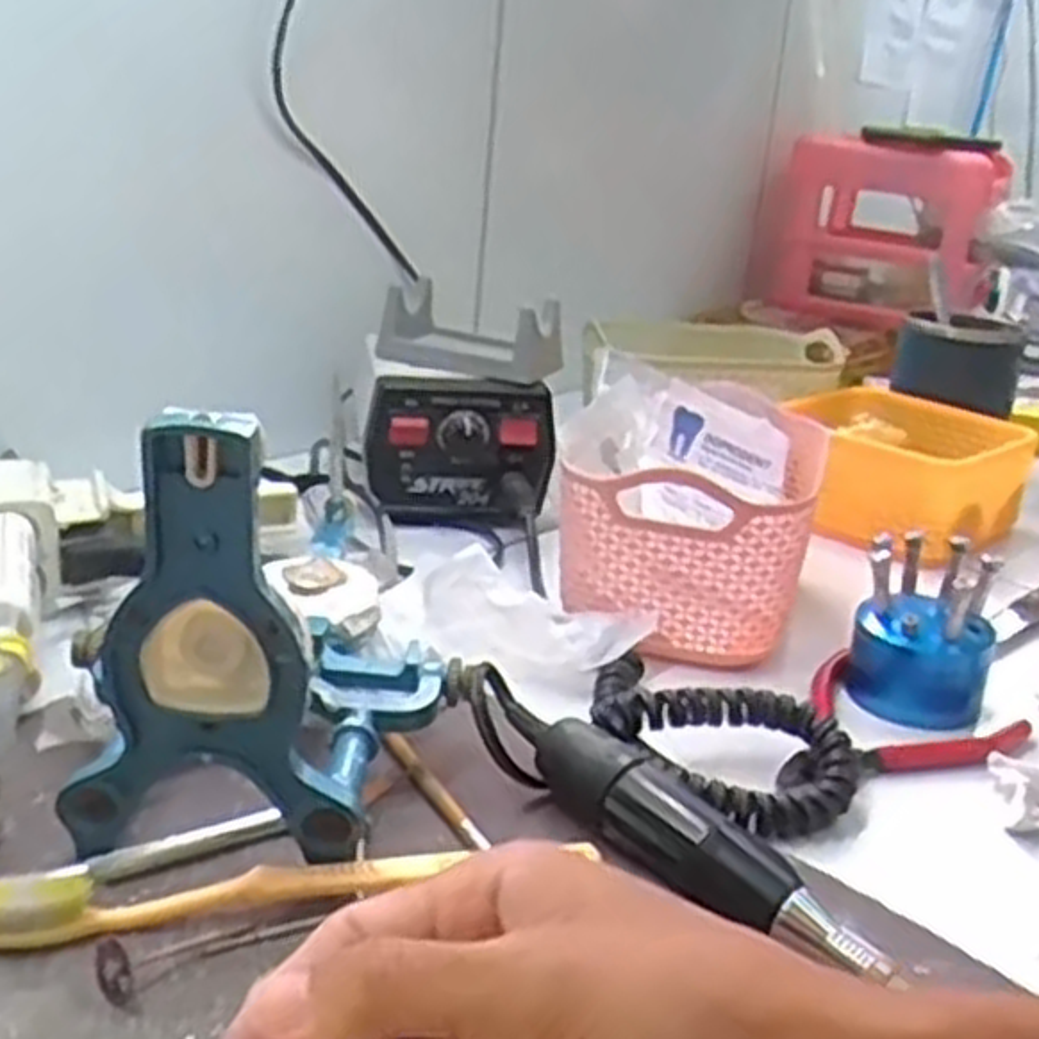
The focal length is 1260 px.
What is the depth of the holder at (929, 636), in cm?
55.4
